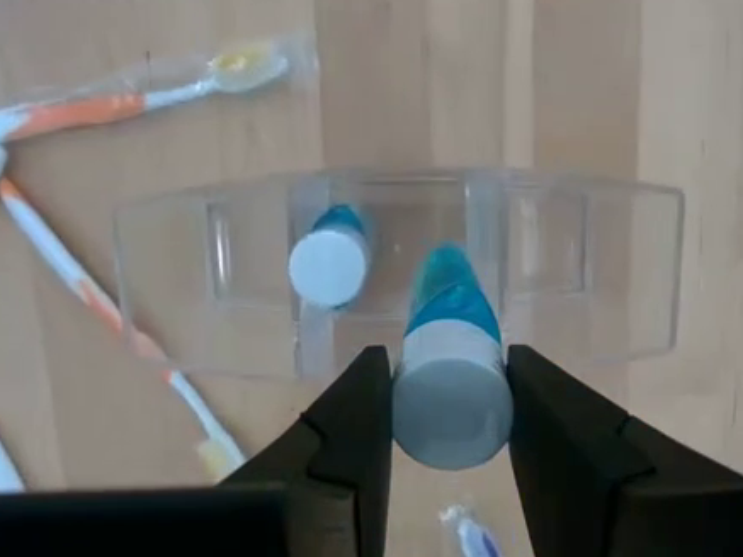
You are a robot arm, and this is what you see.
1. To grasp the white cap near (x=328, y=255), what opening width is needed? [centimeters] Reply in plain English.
A grasp on the white cap near (x=328, y=255) requires a jaw opening of about 2.3 centimeters.
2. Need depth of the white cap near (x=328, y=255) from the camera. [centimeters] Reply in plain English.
The camera sees the white cap near (x=328, y=255) at a depth of 16.0 centimeters.
